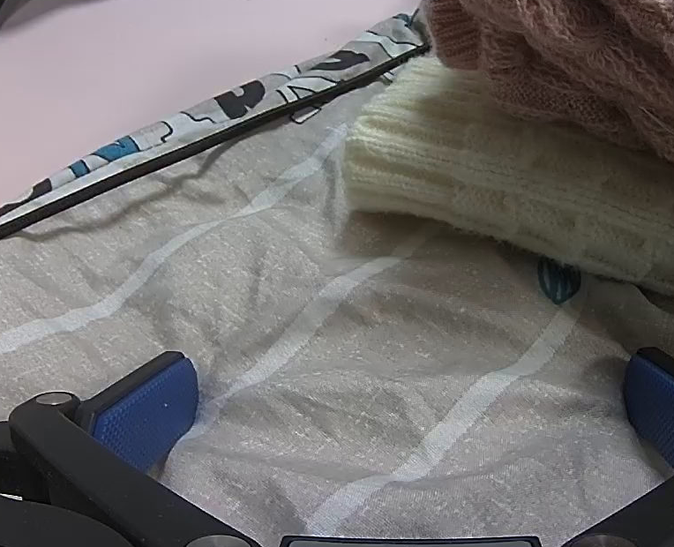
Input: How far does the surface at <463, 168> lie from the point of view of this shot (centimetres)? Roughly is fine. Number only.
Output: 16
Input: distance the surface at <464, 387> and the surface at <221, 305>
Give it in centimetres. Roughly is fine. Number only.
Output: 7
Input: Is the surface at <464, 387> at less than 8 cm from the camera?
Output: No.
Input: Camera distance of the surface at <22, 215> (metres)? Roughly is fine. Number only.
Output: 0.19
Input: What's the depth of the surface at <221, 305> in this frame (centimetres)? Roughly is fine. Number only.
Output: 17
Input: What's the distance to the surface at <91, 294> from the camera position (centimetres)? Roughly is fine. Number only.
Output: 18
